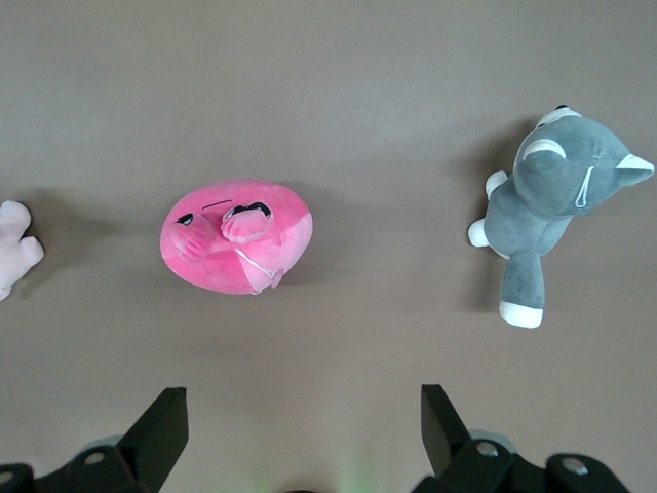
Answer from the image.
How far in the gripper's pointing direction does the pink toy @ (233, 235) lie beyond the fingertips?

0.236 m.

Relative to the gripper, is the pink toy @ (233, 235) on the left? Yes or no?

Yes.

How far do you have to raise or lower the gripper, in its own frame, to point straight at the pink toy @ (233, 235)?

Up: 0.045 m.

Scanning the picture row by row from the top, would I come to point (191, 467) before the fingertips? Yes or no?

No.

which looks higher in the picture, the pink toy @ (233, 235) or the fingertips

The pink toy @ (233, 235).

